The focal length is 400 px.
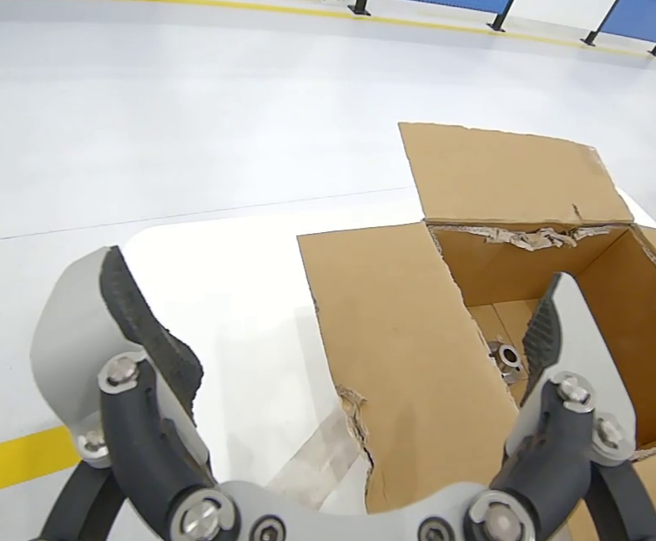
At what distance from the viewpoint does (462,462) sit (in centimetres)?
24.1

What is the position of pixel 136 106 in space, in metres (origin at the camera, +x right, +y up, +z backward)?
(-0.798, 0.682, -1.656)

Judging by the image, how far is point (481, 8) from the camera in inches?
123.67

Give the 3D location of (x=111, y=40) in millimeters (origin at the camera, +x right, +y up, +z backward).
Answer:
(-1063, 1125, -1919)

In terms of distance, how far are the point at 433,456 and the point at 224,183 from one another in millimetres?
1403

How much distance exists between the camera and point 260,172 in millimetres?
1573

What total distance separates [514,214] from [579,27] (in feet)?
14.725

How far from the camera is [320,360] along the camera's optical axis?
0.435 meters

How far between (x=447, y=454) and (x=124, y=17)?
2.616 m

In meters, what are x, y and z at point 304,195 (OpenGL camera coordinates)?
(-0.091, 0.289, -1.550)

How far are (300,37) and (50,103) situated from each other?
143.9 centimetres

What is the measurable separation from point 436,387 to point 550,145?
0.362 m

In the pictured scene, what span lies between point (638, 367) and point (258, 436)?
17.79 inches

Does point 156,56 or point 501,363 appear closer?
point 501,363

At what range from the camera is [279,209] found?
4.835 ft

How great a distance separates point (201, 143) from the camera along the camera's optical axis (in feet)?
5.254

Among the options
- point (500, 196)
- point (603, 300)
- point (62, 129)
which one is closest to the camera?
point (500, 196)

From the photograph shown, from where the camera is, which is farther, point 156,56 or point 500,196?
point 156,56

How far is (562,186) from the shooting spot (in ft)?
1.444

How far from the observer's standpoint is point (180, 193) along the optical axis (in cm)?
142.3

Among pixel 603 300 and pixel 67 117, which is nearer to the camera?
pixel 603 300

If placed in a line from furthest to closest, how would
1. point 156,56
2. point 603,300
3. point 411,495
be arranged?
point 156,56
point 603,300
point 411,495

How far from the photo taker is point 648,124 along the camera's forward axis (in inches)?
108.63
